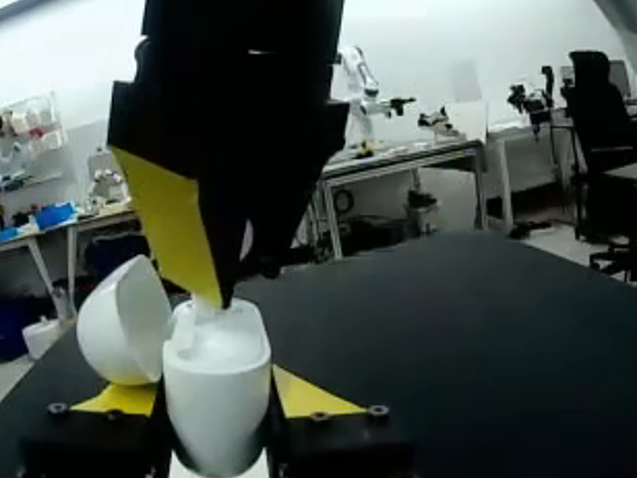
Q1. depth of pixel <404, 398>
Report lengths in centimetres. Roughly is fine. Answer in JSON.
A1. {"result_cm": 33}

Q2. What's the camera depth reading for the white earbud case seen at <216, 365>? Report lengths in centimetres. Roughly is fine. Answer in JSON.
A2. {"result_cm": 9}

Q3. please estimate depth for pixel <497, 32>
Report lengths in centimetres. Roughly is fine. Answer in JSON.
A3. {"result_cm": 305}

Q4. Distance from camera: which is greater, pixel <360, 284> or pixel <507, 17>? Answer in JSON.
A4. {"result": "pixel <507, 17>"}

